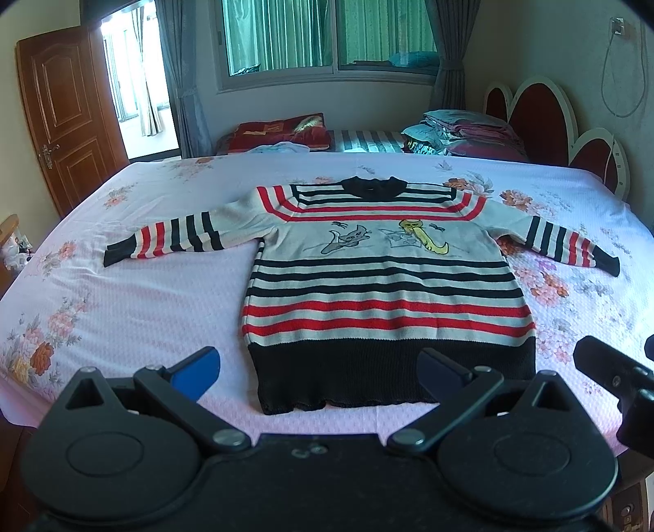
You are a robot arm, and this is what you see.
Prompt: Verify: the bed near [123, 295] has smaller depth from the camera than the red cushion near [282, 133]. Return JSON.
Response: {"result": true}

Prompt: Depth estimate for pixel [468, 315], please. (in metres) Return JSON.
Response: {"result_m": 0.403}

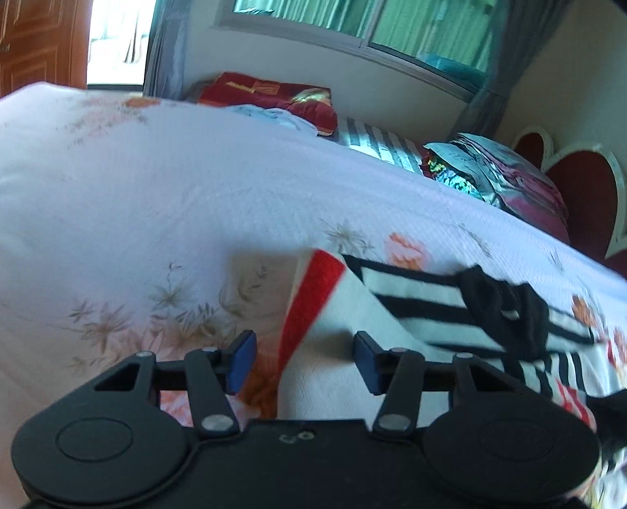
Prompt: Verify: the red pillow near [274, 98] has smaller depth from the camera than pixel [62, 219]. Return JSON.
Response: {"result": false}

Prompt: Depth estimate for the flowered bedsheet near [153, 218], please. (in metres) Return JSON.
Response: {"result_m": 0.217}

